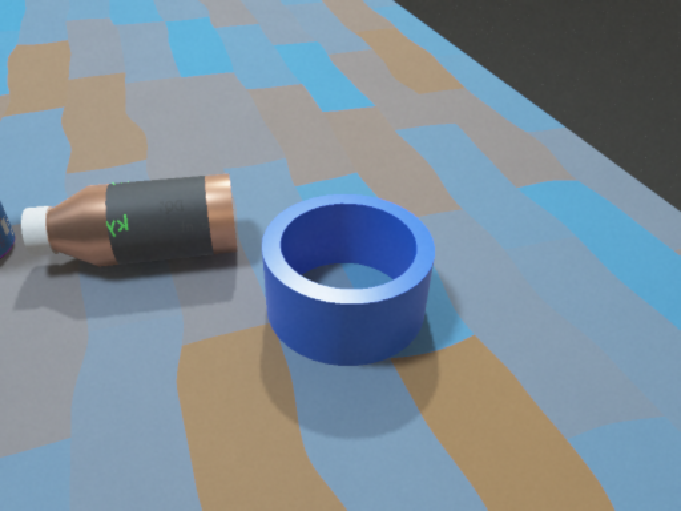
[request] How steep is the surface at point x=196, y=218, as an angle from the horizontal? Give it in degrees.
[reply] 58
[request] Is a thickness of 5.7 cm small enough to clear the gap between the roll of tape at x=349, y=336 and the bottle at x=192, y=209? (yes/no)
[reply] no
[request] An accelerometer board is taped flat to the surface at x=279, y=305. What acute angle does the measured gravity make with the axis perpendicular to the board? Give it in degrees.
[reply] 90
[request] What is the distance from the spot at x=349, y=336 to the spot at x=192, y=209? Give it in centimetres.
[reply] 12.6
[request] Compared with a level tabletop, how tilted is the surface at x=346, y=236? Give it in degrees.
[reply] 90
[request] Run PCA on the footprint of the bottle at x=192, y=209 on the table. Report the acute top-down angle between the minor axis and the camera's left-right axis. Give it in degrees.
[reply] 77
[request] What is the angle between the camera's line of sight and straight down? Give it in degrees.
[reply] 50
